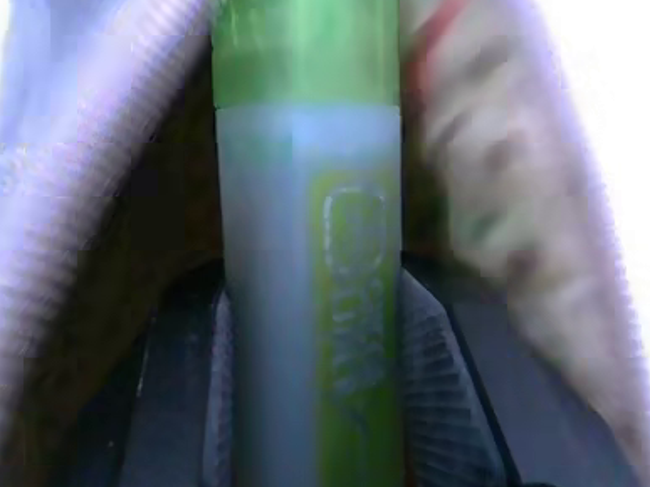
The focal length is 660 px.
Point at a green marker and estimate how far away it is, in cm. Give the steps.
Position in the image: (304, 31)
Edges: (224, 224), (398, 222)
Size in the image = sqrt((398 - 224)^2 + (224 - 222)^2) = 174 px
Real size ≈ 2.1 cm
Depth = focal length * real size / size in the image = 660 * 2.1 / 174 = 8.0 cm
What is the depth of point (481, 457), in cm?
6.1
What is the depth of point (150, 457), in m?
0.057
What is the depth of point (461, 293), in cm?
7.4
